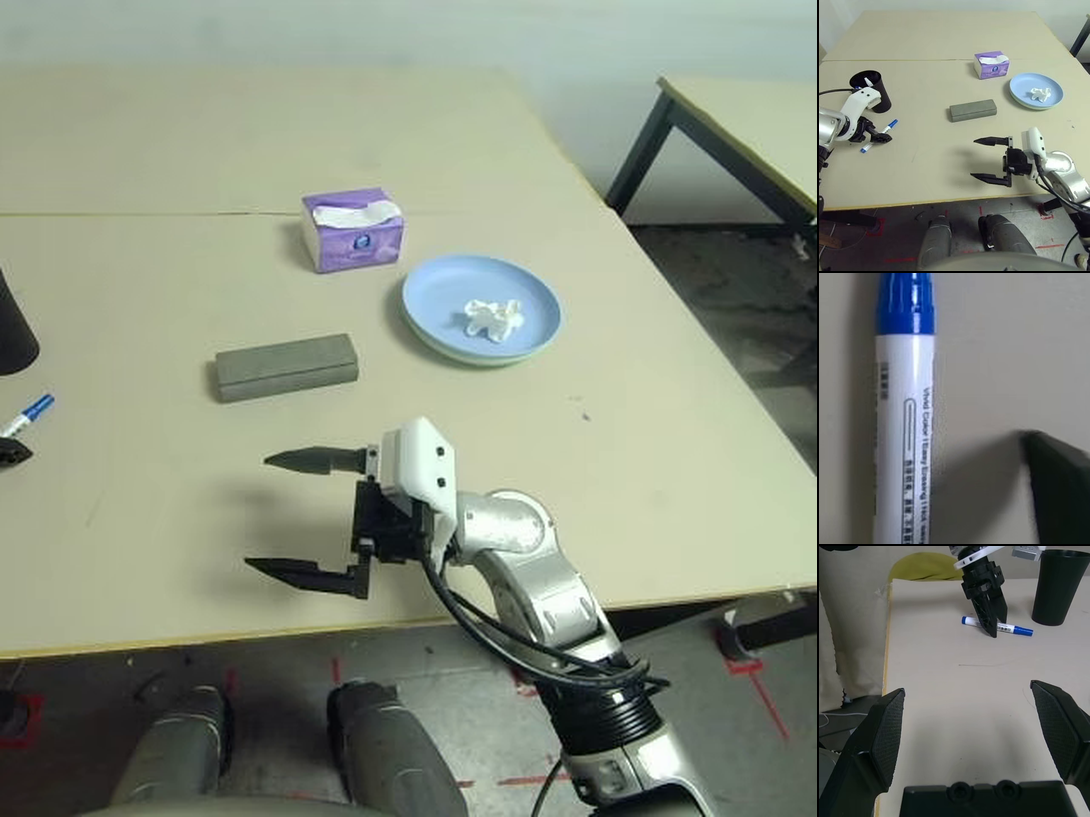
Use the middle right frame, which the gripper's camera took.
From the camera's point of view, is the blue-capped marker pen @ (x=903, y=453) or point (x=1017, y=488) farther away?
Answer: point (x=1017, y=488)
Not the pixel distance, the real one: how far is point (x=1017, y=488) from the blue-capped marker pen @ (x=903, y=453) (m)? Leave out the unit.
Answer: 0.040
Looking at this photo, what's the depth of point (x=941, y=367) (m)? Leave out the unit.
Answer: 0.141
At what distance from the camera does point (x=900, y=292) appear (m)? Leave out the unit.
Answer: 0.127
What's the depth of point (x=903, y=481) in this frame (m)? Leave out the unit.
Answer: 0.128
